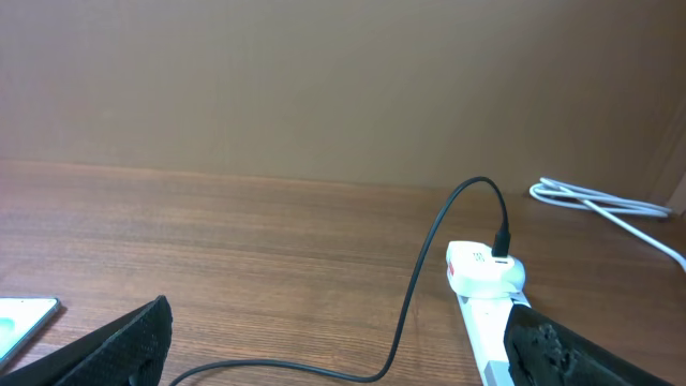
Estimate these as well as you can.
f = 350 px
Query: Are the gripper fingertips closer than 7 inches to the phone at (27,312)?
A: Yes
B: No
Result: B
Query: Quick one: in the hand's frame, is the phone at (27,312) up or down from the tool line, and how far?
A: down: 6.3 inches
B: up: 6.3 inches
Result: A
